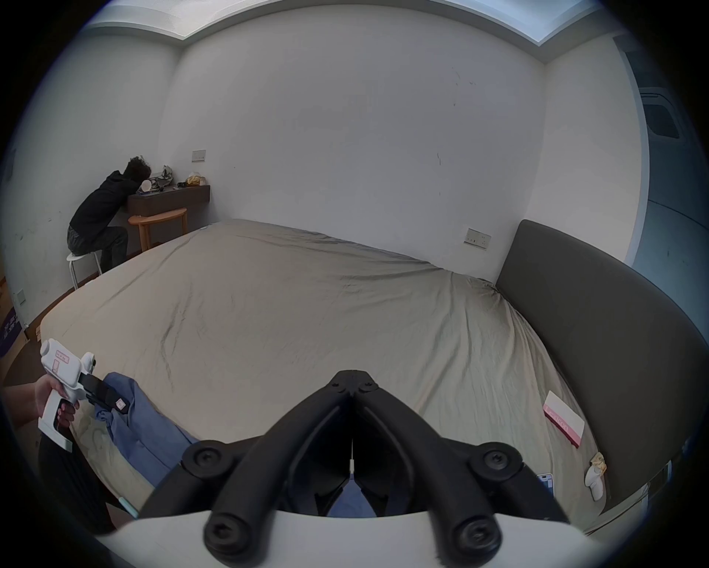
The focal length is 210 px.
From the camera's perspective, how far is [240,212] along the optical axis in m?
1.370

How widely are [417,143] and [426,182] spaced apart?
242mm

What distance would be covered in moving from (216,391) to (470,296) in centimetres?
112.6

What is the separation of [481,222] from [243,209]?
1.654 metres

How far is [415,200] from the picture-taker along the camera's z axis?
117.1cm

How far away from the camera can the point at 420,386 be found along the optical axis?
460 mm

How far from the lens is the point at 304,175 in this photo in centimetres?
119.8

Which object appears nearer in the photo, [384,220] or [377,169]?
[377,169]

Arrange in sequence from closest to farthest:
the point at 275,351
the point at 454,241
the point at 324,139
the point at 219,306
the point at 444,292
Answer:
the point at 275,351 → the point at 219,306 → the point at 444,292 → the point at 324,139 → the point at 454,241

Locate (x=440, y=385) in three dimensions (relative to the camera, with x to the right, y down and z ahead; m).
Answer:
(0.220, 0.259, 0.472)

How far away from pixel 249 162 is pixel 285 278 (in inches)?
40.96

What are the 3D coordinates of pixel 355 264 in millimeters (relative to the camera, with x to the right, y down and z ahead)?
(3, -100, 1029)

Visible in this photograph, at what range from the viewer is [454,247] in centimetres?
125.0

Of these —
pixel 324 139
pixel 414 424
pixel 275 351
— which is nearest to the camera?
pixel 414 424

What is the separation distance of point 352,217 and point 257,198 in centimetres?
70.3

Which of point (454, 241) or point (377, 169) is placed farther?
point (454, 241)

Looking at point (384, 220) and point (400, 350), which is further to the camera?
point (384, 220)

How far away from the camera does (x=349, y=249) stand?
120.4 centimetres

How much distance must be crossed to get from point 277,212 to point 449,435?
1479 mm

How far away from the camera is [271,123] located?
1.053 metres

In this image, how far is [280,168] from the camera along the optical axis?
119.2cm

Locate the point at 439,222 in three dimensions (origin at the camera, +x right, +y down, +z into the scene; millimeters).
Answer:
(528, -385, 1201)

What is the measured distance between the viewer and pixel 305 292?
0.723 meters
